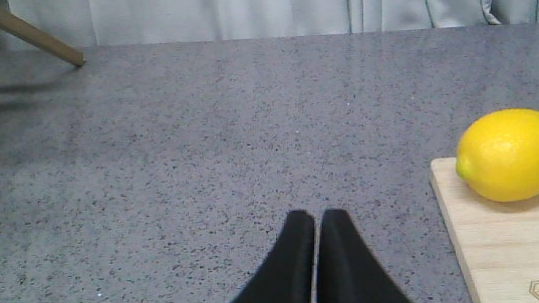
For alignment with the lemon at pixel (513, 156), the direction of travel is right.
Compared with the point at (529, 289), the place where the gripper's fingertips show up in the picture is higher.
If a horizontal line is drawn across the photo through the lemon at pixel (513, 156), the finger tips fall below it.
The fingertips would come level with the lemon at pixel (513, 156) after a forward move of 8.2 in.
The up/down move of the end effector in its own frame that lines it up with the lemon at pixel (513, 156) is 3.2 in down.
